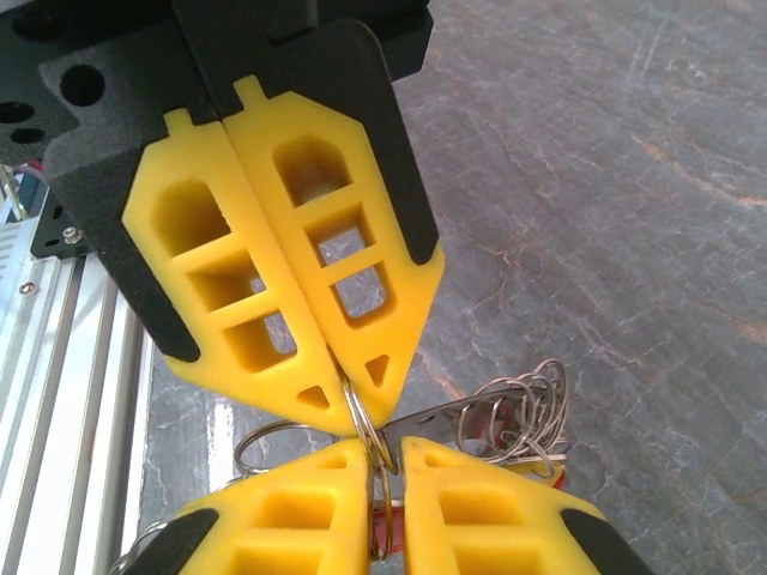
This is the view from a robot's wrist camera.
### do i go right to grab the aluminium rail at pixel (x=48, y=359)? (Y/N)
N

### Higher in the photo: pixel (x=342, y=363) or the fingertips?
pixel (x=342, y=363)

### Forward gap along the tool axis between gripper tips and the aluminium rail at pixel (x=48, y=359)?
0.19 m

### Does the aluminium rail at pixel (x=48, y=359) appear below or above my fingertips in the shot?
above

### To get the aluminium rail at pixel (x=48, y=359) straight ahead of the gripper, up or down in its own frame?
down

